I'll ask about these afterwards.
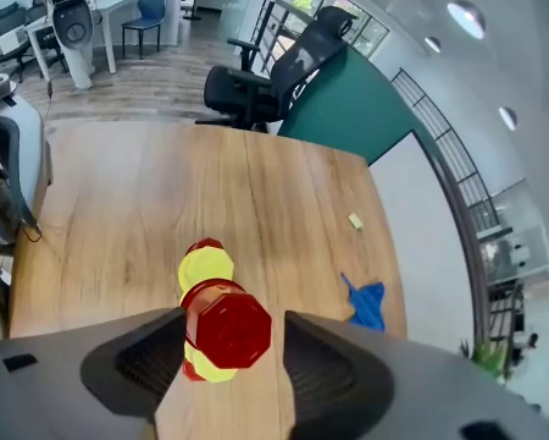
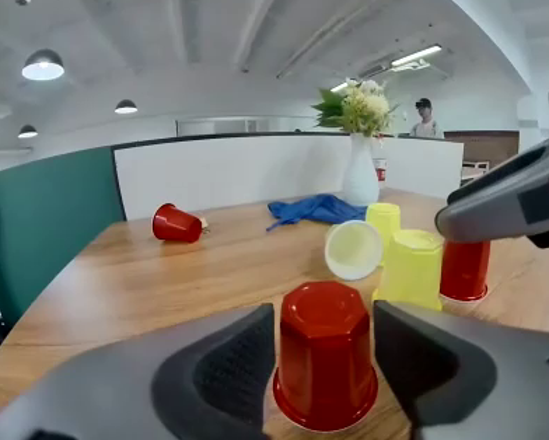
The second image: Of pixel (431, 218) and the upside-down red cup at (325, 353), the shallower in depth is the upside-down red cup at (325, 353).
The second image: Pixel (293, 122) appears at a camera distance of 543cm.
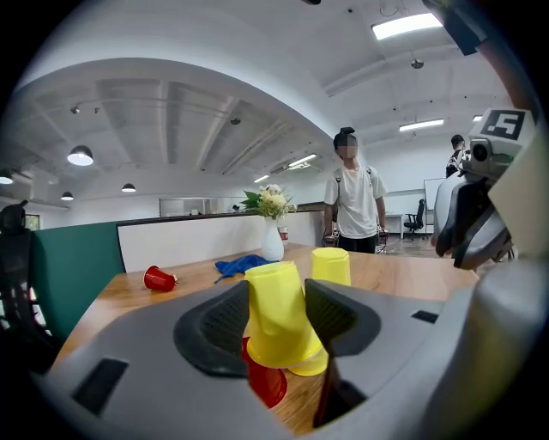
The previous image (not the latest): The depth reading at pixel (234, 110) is 500cm.
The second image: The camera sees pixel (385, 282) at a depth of 18cm.
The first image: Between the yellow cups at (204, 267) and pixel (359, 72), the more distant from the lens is pixel (359, 72).
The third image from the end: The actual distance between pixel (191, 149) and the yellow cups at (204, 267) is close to 33cm.
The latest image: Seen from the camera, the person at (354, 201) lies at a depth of 87cm.
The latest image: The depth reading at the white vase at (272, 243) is 54cm.
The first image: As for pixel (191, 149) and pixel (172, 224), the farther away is pixel (191, 149).
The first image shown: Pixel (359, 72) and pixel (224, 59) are 222cm apart.
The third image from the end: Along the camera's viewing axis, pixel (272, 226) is 41cm out.
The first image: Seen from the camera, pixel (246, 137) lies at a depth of 47cm.
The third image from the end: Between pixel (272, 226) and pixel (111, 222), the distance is 33cm.
